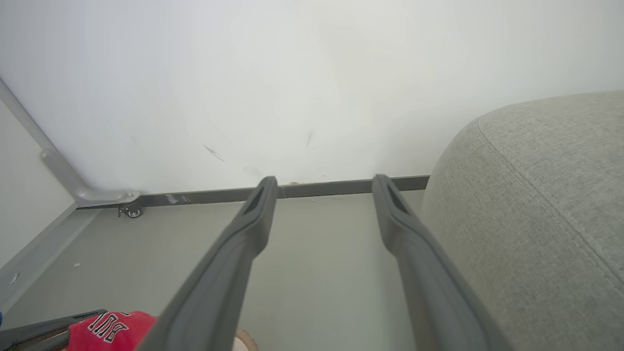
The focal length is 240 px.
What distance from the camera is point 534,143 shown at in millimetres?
211

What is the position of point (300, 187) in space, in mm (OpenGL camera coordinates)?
(-39, 18, -712)

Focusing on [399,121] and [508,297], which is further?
[399,121]

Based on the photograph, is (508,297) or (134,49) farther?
(134,49)

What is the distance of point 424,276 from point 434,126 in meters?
0.577

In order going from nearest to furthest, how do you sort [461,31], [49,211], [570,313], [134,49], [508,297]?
[570,313], [508,297], [461,31], [134,49], [49,211]

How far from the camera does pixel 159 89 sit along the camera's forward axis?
0.555 meters

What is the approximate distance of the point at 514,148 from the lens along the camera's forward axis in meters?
0.221

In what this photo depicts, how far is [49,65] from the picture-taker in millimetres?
534

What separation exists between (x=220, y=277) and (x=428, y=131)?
604 mm

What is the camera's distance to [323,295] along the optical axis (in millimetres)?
501

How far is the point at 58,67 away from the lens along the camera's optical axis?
1.755 ft

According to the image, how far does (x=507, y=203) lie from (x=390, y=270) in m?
0.351

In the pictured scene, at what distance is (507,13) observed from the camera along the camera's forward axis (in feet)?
1.318

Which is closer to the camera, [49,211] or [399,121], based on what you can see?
[399,121]

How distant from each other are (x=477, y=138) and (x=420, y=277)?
261 mm

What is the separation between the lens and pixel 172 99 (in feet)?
1.864

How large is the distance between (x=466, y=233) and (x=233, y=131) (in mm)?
548

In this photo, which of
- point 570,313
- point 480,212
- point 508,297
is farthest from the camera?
point 480,212

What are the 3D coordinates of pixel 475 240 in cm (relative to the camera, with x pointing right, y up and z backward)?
(15.8, -4.5, -23.4)

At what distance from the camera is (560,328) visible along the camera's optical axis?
0.473 ft

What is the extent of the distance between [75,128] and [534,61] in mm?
1100

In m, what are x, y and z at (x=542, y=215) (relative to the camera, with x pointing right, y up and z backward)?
(0.171, -0.016, -0.176)
